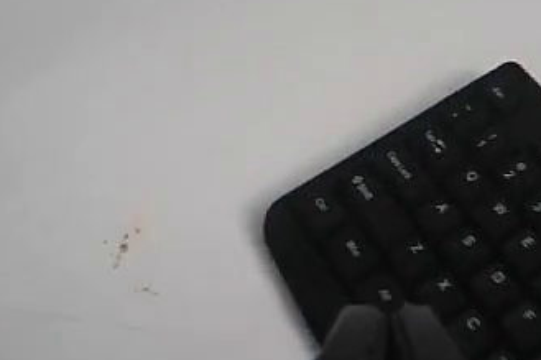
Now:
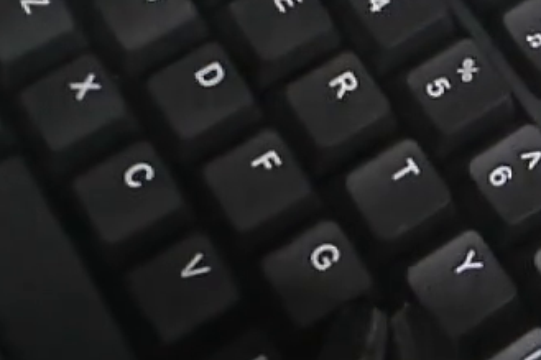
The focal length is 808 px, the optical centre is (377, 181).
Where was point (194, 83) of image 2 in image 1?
[492, 281]
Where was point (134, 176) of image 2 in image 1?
[471, 324]
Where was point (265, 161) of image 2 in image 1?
[528, 315]
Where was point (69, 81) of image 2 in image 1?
[437, 282]
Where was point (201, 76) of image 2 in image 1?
[494, 277]
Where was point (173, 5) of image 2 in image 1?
[478, 248]
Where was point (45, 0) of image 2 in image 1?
[420, 247]
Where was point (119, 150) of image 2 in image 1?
[461, 313]
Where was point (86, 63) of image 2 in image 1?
[443, 275]
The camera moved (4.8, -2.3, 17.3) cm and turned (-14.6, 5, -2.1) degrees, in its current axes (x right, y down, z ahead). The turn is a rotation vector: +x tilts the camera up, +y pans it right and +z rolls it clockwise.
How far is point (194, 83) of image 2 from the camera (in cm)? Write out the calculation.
Same point in image 1: (492, 281)
Lens distortion: small
With the camera's turn undone = (492, 281) rotated by (14.6, -5, 2.1) degrees = (421, 77)
Disparity in x = 421 - 194 = 227 px
Pixels from centre = 421 - 377 = 44 px
Depth = (focal length · move right - pixels from centre · move ahead) / disparity = (808 · 4.8 - 44 · 17.3) / 227 = (3878.4 - 761.2) / 227 = 3117.2 / 227 = 13.7 cm
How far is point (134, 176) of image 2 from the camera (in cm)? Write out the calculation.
Same point in image 1: (471, 324)
Lens distortion: small
With the camera's turn undone = (471, 324) rotated by (14.6, -5, 2.1) degrees = (398, 118)
Disparity in x = 398 - 134 = 264 px
Pixels from centre = 398 - 377 = 21 px
Depth = (focal length · move right - pixels from centre · move ahead) / disparity = (808 · 4.8 - 21 · 17.3) / 264 = (3878.4 - 363.3) / 264 = 3515.1 / 264 = 13.3 cm
